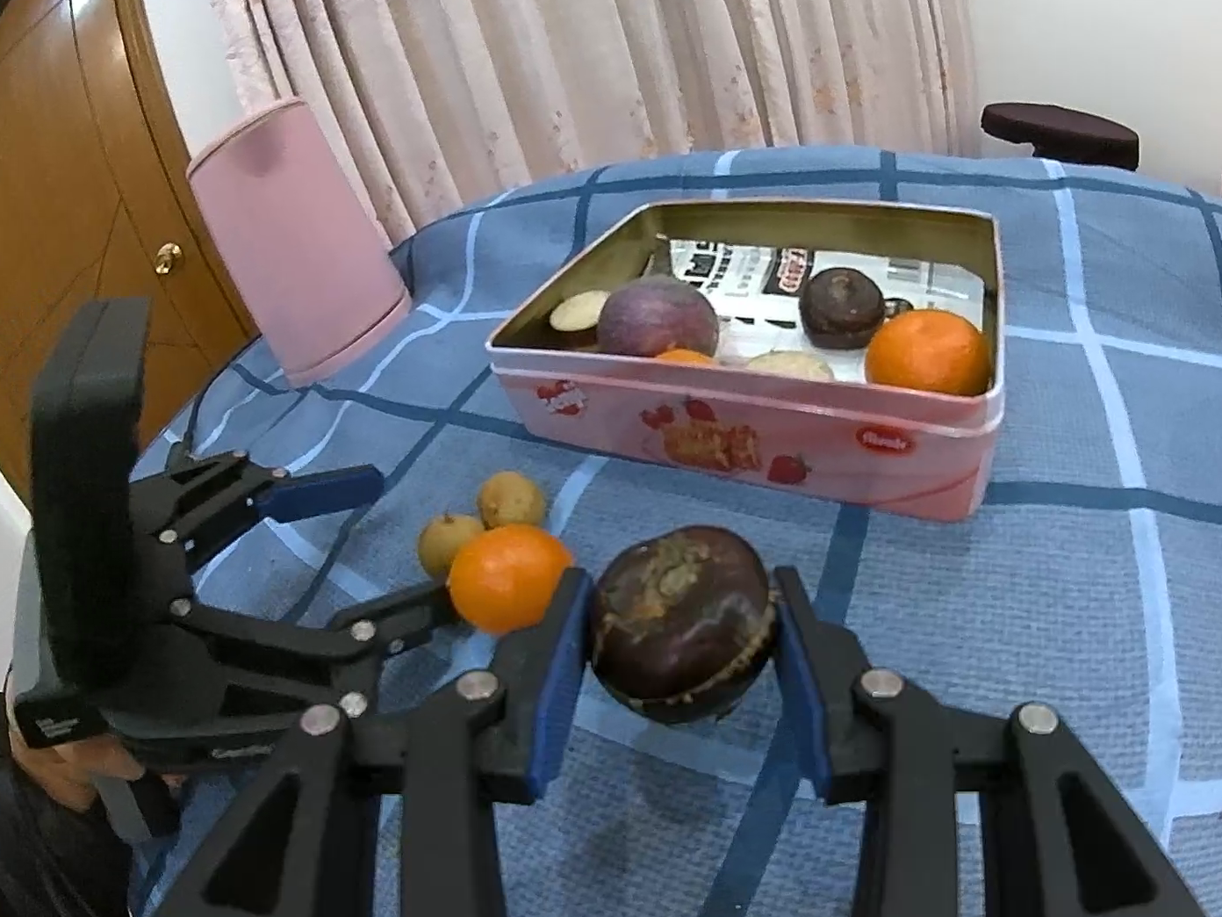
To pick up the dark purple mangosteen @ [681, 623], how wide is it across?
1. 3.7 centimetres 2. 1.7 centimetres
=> 1. 3.7 centimetres
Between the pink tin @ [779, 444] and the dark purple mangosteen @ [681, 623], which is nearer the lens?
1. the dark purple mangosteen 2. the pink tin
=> 1. the dark purple mangosteen
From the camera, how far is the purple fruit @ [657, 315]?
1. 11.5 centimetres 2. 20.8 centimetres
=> 2. 20.8 centimetres
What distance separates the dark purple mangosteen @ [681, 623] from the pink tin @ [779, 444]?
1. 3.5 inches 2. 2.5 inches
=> 1. 3.5 inches
